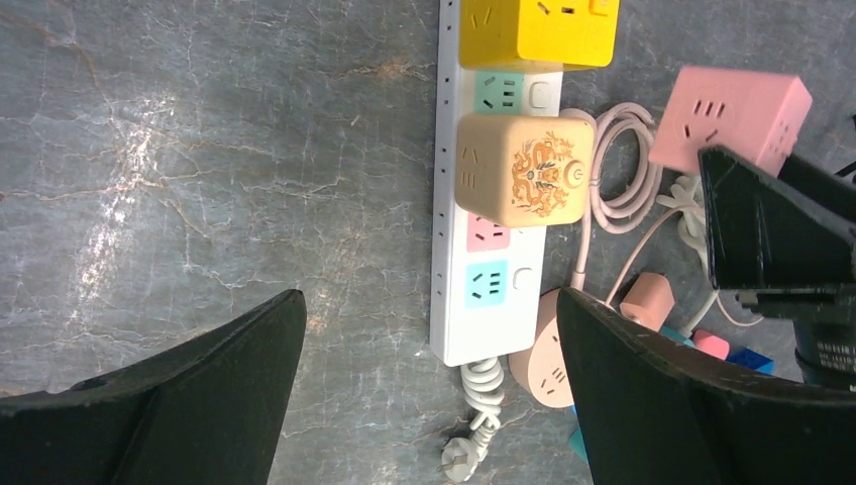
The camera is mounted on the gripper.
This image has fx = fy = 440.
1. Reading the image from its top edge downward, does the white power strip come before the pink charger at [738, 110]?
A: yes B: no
B
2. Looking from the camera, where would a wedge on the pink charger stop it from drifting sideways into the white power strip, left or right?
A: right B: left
B
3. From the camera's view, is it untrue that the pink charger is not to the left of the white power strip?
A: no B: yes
A
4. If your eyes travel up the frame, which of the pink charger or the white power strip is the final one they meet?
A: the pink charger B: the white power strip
A
